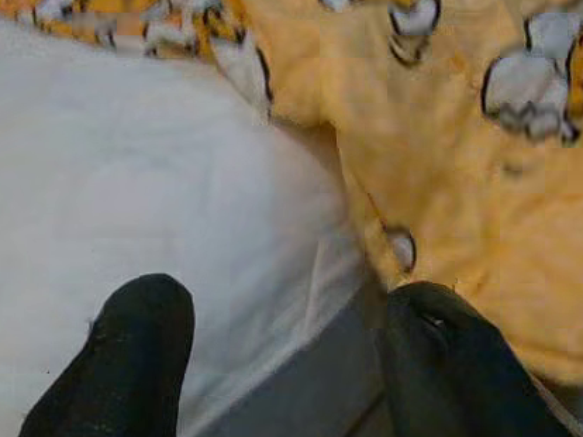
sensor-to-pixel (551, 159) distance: 487 mm
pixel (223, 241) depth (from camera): 431 mm
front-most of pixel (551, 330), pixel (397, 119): pixel (551, 330)
